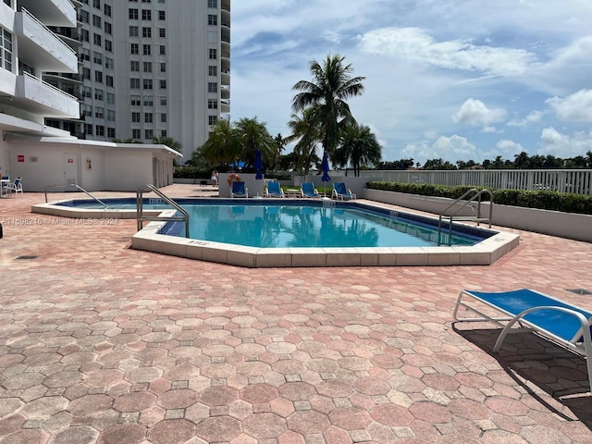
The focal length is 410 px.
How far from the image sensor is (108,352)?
11.2 ft

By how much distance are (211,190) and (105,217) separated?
18633mm

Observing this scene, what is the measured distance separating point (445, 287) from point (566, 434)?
331 cm

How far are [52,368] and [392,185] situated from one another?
19.5 m

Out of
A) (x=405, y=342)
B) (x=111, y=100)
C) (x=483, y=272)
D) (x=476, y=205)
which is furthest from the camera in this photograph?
(x=111, y=100)

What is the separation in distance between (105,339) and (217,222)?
10.9 meters

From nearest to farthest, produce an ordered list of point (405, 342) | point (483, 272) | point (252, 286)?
point (405, 342) < point (252, 286) < point (483, 272)

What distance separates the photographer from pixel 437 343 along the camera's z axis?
376cm

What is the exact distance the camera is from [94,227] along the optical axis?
11.1m

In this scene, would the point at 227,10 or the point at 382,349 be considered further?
the point at 227,10

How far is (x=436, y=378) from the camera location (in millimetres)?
3111

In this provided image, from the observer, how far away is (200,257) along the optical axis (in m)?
7.14

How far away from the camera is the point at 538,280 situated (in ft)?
20.2

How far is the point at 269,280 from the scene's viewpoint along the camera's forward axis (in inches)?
230

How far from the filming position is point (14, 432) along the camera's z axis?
2.37 m

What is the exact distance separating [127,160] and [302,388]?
2574cm

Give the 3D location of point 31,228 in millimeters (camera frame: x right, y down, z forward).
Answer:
(-6833, 156, 10656)

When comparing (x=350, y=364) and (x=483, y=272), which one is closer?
(x=350, y=364)

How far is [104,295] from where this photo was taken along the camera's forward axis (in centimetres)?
500

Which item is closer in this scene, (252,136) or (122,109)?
(252,136)

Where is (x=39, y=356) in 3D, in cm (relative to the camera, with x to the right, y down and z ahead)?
(-208, 109, 333)

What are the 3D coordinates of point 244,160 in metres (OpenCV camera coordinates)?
(-4.03, -4.83, 32.31)

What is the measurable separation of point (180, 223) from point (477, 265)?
8.32 metres
